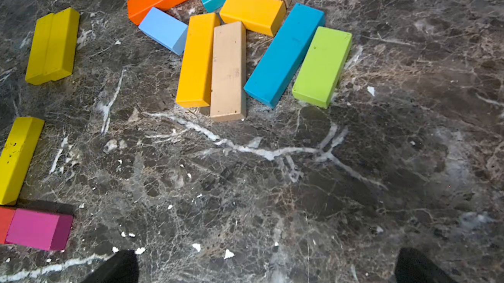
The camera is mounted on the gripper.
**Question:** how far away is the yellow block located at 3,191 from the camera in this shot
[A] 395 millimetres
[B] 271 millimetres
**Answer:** B

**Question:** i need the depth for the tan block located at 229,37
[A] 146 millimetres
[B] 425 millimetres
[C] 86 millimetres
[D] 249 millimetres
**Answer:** D

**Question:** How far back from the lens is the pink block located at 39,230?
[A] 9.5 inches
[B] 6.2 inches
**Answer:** A

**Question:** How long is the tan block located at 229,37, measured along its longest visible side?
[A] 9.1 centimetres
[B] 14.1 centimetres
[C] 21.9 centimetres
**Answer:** A

